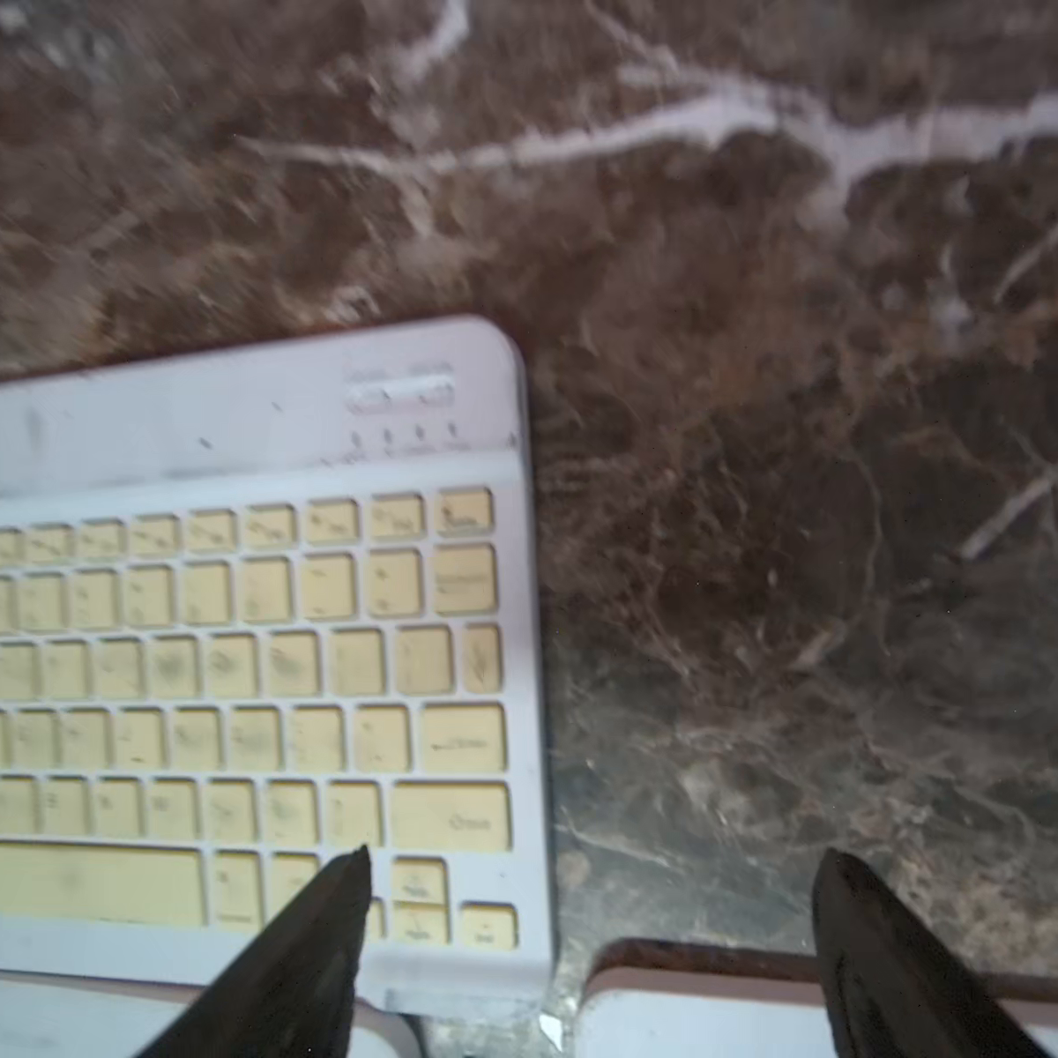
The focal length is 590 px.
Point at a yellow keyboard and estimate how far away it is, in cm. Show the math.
Pixel: (99, 707)
Opposite edges: (138, 482), (161, 979)
Span in pixels = √((161 - 138)² + (979 - 482)²) = 498 px
Actual span ≈ 11.8 cm
Distance = focal length · actual span / span in pixels = 590 · 11.8 / 498 = 14.0 cm
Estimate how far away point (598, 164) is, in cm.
13.3
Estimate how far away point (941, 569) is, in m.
0.12
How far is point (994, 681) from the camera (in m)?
0.12
